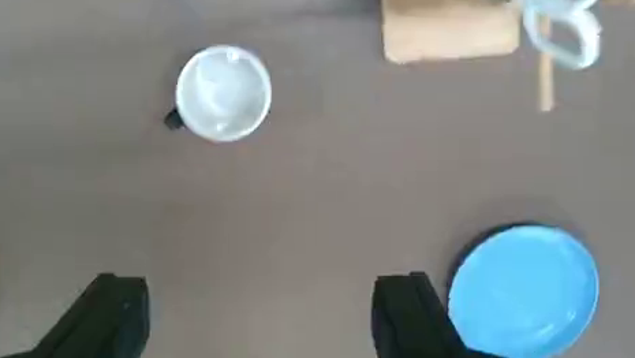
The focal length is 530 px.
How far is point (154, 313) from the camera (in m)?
0.678
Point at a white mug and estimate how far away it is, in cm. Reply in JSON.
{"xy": [224, 93], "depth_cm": 61.9}
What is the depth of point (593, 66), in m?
0.640
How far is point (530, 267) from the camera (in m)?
0.685
